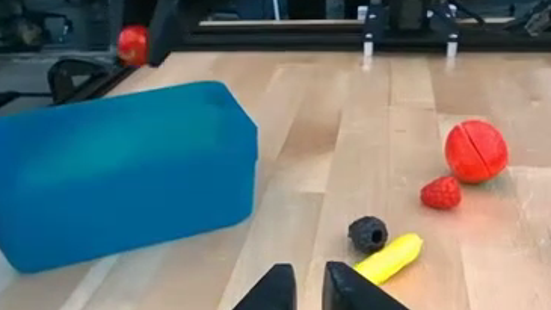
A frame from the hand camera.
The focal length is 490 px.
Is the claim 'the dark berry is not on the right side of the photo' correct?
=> no
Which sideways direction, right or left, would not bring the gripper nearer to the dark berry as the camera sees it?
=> left
